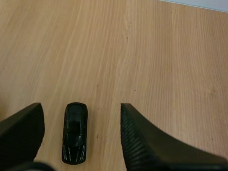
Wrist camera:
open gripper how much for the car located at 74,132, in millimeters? ~27mm
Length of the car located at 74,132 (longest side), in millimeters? ~68mm
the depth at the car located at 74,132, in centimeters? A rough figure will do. ~21cm
